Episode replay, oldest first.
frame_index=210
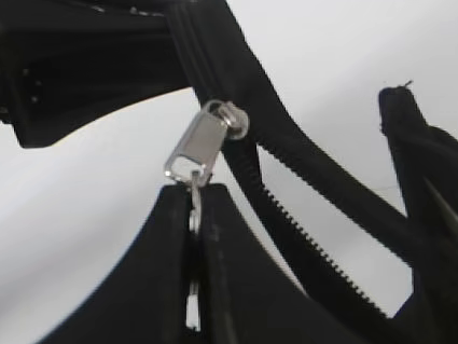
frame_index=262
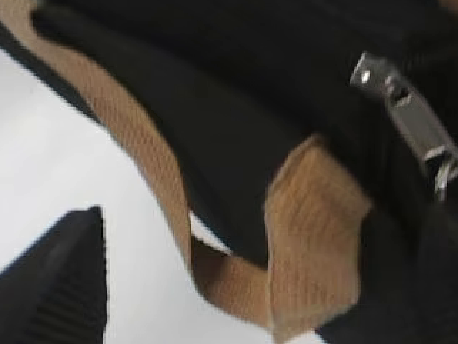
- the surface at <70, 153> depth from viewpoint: 18.4 inches.
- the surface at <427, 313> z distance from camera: 4.5 inches.
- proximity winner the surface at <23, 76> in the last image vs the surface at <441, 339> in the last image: The surface at <441, 339> in the last image.
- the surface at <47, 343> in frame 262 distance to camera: 3.8 inches.
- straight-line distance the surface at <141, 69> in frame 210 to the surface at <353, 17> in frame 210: 11.4 inches.
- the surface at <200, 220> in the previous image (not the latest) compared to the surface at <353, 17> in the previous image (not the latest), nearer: The surface at <200, 220> in the previous image (not the latest).
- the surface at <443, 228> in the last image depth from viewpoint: 4.2 inches.
